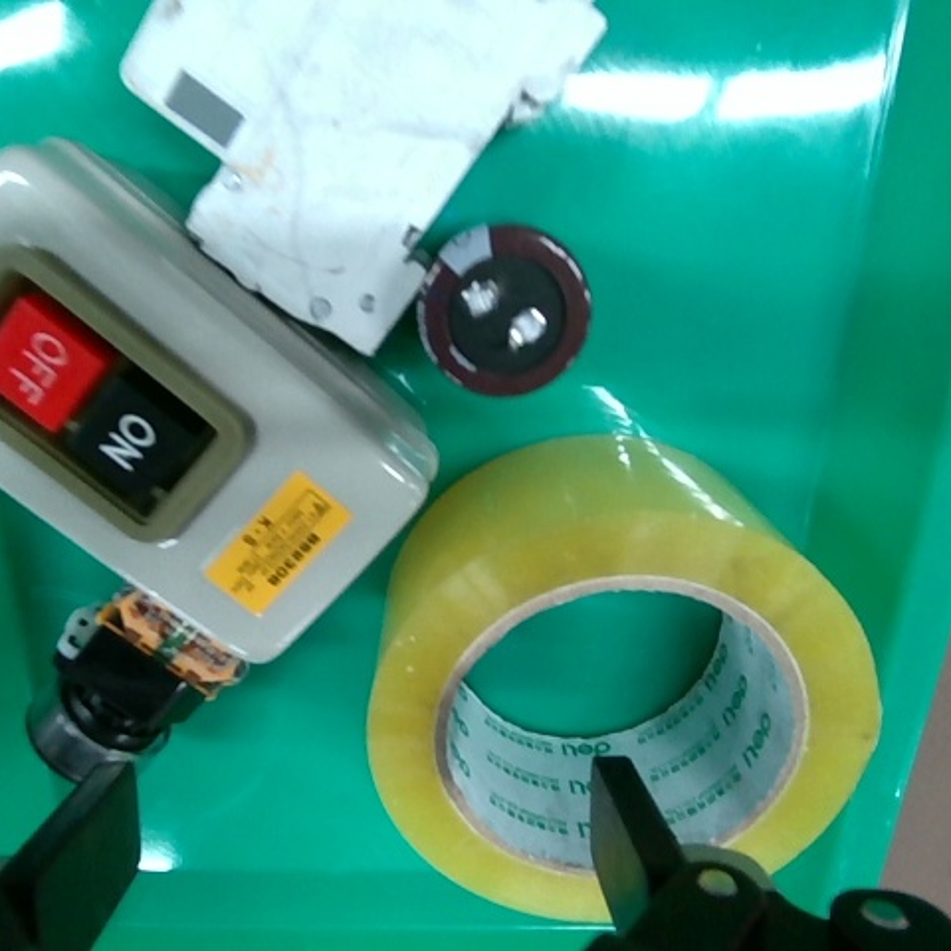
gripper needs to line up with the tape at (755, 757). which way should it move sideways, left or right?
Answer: Right
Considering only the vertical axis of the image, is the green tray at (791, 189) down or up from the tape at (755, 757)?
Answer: Up
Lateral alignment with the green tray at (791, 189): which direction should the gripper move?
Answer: Right
